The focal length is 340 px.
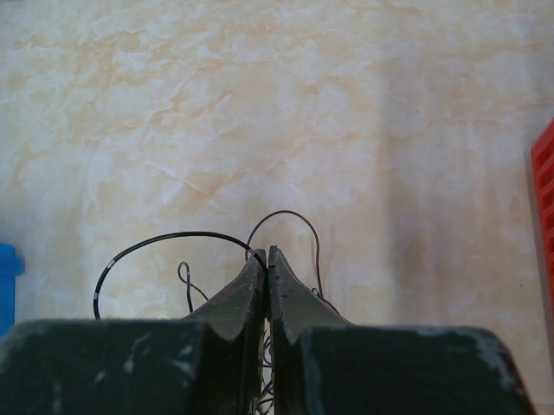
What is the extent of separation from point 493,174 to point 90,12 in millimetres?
442

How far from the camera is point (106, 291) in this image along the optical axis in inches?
11.25

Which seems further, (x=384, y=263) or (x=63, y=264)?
(x=63, y=264)

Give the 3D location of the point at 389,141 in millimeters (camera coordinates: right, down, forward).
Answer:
(91, -56, 275)

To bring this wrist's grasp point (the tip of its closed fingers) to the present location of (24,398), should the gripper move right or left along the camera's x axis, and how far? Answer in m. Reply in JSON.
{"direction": "left", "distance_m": 0.018}

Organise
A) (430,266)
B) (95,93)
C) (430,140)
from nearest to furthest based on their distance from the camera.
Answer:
(430,266) < (430,140) < (95,93)

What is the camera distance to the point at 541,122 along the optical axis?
257mm

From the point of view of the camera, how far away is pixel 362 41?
30.5 cm

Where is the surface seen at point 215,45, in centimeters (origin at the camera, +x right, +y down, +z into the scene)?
(-6.0, -16.4, 33.4)

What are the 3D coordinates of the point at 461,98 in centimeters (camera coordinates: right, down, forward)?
(15.1, -9.1, 27.3)

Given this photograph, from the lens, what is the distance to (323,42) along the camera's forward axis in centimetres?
31.2

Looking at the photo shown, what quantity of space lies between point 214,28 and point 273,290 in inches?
12.82

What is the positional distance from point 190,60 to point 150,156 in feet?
0.348

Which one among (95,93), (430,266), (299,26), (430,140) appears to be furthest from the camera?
(95,93)

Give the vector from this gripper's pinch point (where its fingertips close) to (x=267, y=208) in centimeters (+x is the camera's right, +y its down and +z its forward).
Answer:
(-0.4, -2.1, 13.0)

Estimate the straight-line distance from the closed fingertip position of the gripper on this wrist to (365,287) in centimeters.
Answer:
12.7

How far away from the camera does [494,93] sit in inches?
10.62

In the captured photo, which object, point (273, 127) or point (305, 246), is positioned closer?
point (305, 246)

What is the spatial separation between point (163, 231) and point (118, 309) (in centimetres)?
7.4

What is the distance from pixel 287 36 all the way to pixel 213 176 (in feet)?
0.503

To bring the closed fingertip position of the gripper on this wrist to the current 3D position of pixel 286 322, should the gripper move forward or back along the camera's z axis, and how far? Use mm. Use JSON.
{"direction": "back", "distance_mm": 76}

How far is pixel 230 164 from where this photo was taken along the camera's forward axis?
0.971 feet

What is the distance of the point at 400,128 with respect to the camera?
0.277 meters

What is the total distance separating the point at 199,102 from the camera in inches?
12.58

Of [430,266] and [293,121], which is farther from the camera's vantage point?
[293,121]

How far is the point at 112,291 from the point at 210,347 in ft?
0.950

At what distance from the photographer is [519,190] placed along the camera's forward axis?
247mm
